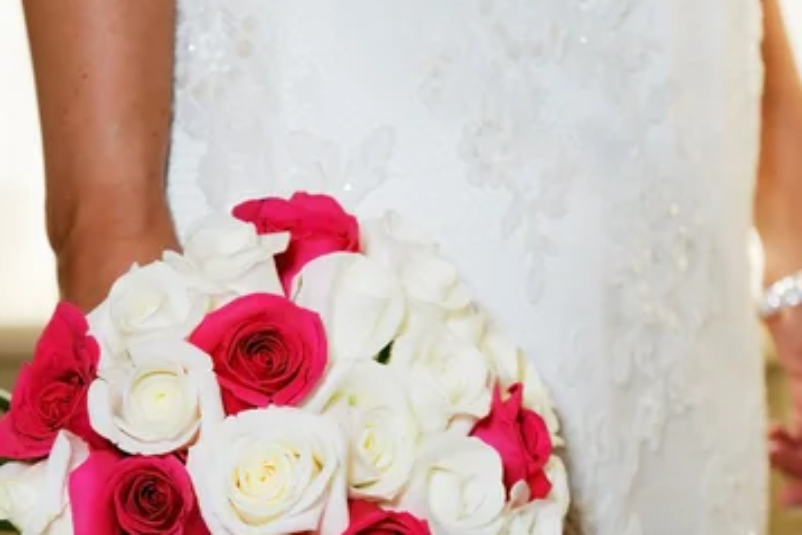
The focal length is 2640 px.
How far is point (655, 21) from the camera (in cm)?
124.4
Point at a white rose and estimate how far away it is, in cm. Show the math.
Location: (272, 475)
Endpoints: (191, 475), (343, 475)
Apparent span = 343 - 191 = 152 px
Physical span ≈ 5.8 cm
Distance from the camera = focal length × physical span / apparent span = 2640 × 5.8 / 152 = 100.7 cm
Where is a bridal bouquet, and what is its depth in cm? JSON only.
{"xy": [274, 515], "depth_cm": 99.2}
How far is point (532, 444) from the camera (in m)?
1.07
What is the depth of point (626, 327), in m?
1.23
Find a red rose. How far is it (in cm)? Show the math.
Location: (50, 390)
Endpoints: (19, 457), (84, 314)
Apparent span = √((84 - 19)² + (457 - 314)²) = 157 px
Physical span ≈ 6.2 cm
Distance from the camera = focal length × physical span / apparent span = 2640 × 6.2 / 157 = 104.3 cm
